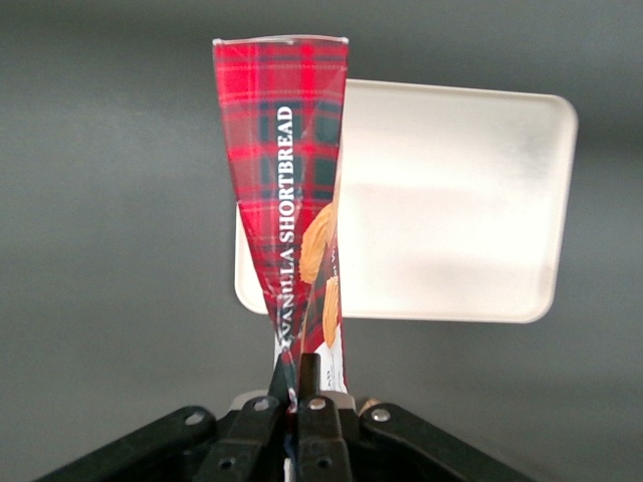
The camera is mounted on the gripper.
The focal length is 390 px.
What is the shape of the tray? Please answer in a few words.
Rectangular with rounded corners.
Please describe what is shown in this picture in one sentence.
A black gripper holds a red tartan packet labelled as vanilla shortbread in front of a pale rectangular tray on a dark grey surface.
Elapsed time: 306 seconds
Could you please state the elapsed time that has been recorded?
The elapsed time is 306 seconds.
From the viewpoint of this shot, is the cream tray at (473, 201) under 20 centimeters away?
No.
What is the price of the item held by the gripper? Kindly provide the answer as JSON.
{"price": null, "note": "The price cannot be determined from the photo."}
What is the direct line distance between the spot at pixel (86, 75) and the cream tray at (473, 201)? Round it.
~45 centimeters.
